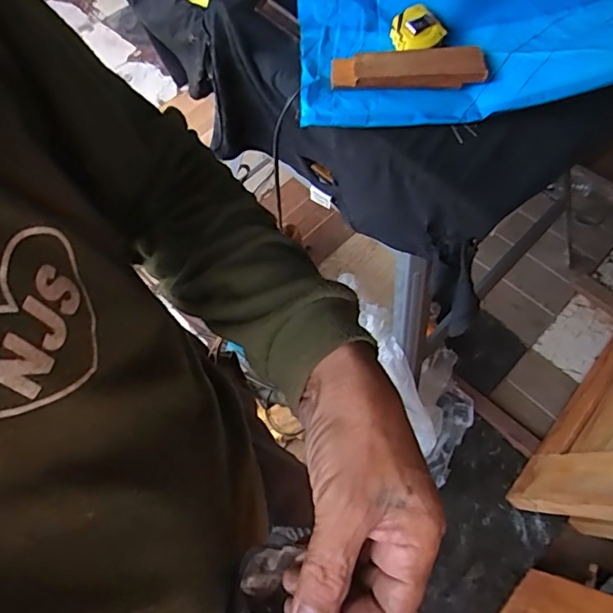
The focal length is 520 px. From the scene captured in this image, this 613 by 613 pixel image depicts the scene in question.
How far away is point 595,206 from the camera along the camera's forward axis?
1554 mm

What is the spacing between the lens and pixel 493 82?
1.956 feet

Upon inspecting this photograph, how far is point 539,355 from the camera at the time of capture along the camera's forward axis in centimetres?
138.2

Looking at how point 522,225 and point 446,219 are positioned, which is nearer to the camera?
point 446,219

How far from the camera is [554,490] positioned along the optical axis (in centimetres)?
102.1

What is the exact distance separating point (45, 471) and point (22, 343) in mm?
54

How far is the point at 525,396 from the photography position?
4.396 feet

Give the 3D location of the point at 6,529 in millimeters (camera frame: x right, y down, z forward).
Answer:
(-107, 79, 195)

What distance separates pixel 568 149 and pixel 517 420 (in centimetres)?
90.5

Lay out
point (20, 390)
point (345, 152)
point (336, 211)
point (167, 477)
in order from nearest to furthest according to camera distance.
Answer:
point (20, 390), point (167, 477), point (345, 152), point (336, 211)

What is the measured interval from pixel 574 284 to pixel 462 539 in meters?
0.77

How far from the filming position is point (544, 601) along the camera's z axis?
1.00 m

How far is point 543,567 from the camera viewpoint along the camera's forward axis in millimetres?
1144

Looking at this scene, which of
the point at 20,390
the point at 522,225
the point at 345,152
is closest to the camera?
the point at 20,390

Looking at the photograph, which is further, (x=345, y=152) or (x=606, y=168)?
(x=606, y=168)

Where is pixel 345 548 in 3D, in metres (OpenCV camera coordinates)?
(0.020, 0.115, 0.254)

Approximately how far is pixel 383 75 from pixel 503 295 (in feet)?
3.34

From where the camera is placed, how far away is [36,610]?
0.644 feet

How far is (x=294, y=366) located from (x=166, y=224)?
139 millimetres

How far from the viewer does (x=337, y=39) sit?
0.65 m

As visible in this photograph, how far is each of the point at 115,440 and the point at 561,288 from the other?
1469 millimetres

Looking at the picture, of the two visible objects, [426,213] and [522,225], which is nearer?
[426,213]

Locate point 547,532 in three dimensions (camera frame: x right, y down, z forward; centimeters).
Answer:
(54.8, 50.6, 117.4)
